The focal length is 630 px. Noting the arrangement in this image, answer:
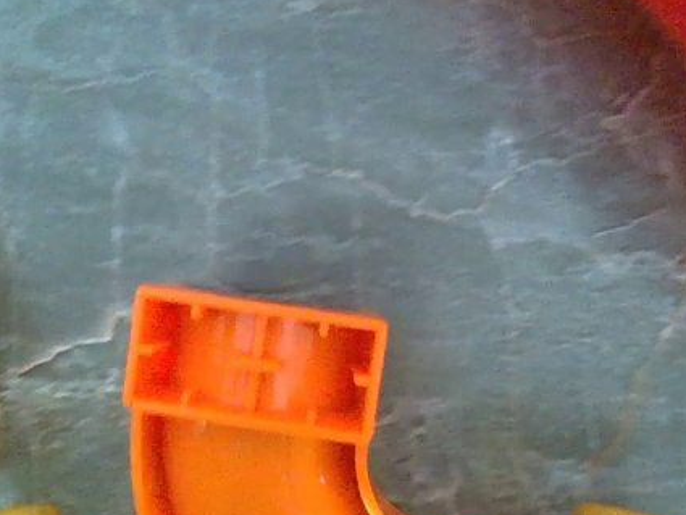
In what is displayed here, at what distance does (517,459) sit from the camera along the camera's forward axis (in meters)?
0.096

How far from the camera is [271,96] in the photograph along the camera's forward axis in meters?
0.096

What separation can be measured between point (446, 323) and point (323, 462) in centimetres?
2.8

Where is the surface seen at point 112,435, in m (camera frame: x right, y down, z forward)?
(-0.036, 0.028, 0.095)

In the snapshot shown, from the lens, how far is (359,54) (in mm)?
96

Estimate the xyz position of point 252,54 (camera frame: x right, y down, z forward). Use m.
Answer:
(-0.014, -0.030, 0.096)

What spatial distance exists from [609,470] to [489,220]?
0.140 feet

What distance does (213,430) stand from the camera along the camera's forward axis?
87 mm

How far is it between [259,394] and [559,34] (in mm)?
69

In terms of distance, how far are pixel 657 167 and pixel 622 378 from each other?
1.27 inches

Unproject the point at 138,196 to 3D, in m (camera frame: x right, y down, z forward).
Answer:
(-0.031, -0.009, 0.095)

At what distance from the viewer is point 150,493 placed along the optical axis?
3.46 inches

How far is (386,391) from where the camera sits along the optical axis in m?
0.096

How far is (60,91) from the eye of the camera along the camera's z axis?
0.095 metres

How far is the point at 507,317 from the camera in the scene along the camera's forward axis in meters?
0.096

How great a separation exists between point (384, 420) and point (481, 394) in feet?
0.050

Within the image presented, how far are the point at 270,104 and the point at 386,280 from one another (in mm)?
32

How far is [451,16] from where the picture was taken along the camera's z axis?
3.80 inches
